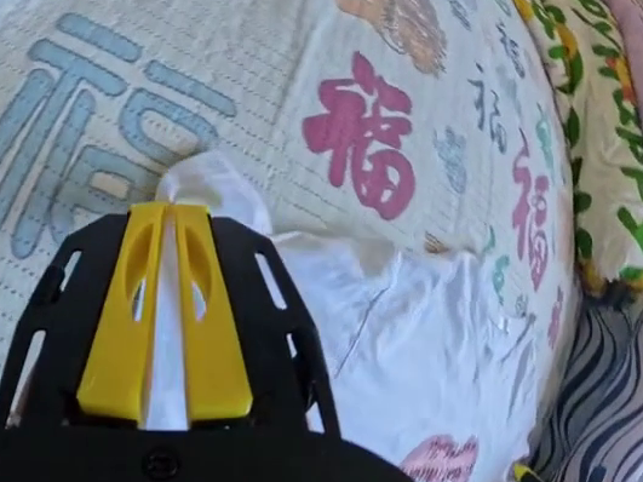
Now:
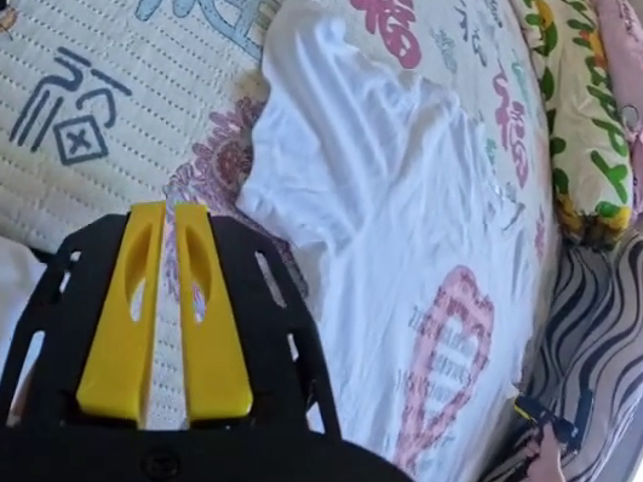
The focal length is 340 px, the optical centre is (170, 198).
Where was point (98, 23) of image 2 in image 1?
out of view
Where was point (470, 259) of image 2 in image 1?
[448, 423]
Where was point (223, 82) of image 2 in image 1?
hidden
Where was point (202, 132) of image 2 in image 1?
hidden
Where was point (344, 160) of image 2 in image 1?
hidden
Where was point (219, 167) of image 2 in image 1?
hidden
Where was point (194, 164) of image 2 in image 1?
hidden
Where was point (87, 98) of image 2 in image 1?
out of view
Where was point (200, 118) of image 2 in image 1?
hidden
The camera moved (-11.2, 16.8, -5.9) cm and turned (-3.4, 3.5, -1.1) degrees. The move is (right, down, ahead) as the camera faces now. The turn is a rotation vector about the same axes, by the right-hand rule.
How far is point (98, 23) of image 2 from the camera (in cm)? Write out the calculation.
Match in image 1: out of view, so can't triangulate
Estimated depth ≈ 22.6 cm
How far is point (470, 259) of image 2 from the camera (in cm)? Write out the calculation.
Match in image 1: (448, 423)
Lens distortion: too large to triangulate
Estimated depth ≈ 36.8 cm
